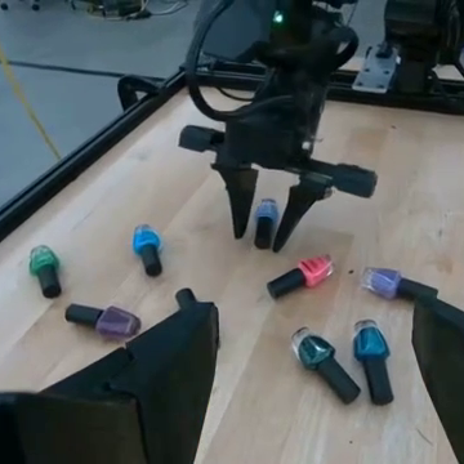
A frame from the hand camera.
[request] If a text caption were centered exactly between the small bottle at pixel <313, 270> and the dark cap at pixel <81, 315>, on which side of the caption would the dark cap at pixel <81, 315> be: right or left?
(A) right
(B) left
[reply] (B)
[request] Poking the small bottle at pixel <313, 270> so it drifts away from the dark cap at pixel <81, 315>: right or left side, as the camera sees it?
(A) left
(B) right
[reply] (A)
